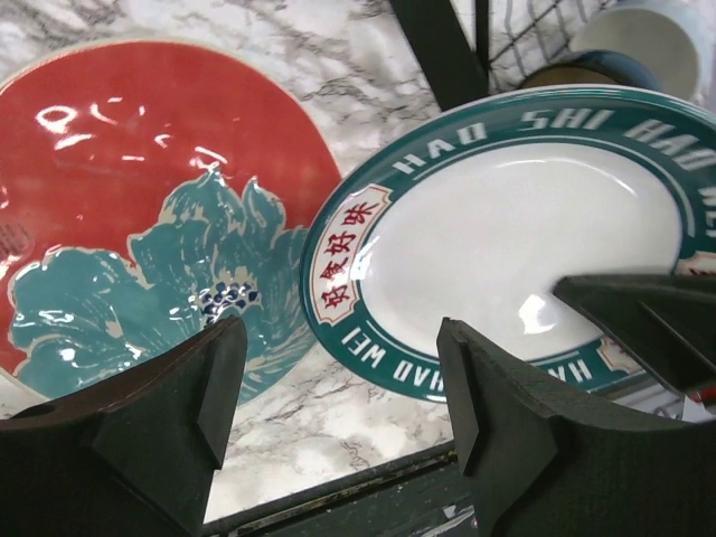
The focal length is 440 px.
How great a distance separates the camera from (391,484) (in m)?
0.40

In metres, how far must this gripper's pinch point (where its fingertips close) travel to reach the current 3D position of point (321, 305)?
0.07

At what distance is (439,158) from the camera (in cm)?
16.7

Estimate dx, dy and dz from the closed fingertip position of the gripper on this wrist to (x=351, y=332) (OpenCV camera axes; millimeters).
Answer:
(1, 13, 88)

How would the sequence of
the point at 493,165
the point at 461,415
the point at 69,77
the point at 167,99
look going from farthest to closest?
1. the point at 167,99
2. the point at 69,77
3. the point at 493,165
4. the point at 461,415

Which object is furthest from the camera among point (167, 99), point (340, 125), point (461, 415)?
point (340, 125)

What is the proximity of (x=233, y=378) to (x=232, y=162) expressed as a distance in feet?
0.55

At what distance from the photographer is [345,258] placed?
20.4 cm

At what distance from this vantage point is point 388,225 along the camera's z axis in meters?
0.20

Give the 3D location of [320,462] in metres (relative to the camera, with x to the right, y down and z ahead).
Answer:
(-0.033, 0.151, 0.350)

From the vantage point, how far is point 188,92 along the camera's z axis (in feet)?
0.79

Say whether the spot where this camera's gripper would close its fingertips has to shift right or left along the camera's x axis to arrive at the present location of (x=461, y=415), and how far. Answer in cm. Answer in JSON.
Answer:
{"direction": "right", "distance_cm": 3.6}

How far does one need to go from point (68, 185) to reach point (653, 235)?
0.944 feet

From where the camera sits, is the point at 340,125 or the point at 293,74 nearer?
the point at 293,74

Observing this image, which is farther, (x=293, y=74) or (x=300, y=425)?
(x=300, y=425)

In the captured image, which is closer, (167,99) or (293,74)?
(167,99)

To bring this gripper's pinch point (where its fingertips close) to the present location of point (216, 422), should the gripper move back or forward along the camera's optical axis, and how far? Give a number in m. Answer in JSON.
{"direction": "back", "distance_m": 0.026}

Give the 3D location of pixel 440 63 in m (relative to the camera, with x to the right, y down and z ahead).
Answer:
(0.055, -0.147, 0.304)

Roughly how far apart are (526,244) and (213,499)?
269 millimetres

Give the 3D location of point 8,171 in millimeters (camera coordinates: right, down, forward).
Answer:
(-166, -48, 203)

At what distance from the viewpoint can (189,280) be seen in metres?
0.27

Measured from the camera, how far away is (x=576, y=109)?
149 millimetres

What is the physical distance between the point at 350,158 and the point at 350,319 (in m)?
0.15

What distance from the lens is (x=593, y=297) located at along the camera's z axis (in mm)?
215

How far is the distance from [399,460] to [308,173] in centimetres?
27.1

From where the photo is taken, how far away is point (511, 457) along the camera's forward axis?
86 mm

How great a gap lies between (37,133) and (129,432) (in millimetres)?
196
